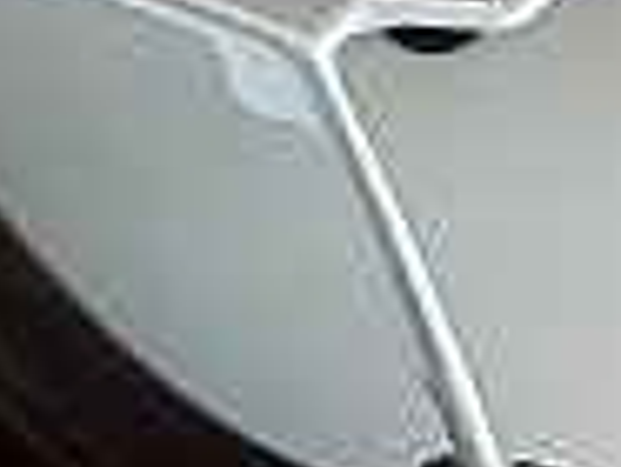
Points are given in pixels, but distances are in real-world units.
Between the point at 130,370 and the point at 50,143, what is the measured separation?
0.330 ft

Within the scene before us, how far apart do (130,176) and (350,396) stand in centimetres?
12.3

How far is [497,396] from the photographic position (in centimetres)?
21.5

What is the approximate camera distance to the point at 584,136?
9.52 inches

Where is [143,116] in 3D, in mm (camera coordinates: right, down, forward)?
(-69, -49, 257)

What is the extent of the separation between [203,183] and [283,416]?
0.10 meters

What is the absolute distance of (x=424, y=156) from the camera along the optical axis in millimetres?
243

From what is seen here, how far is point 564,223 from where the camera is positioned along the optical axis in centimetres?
23.1

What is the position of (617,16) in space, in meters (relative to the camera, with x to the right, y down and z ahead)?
(0.139, -0.099, 0.259)

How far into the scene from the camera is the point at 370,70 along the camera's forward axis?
0.26 meters

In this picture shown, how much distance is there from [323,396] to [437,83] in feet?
0.45

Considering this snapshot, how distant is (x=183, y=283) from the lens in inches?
9.20

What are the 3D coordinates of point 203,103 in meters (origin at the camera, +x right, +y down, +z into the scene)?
(-0.045, -0.055, 0.258)

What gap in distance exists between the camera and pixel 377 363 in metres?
0.22

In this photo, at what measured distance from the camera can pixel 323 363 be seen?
0.22 metres

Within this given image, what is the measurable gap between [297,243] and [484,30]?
12.8cm

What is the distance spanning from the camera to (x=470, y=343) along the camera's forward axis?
0.22 meters

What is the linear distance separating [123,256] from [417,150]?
12.4 cm
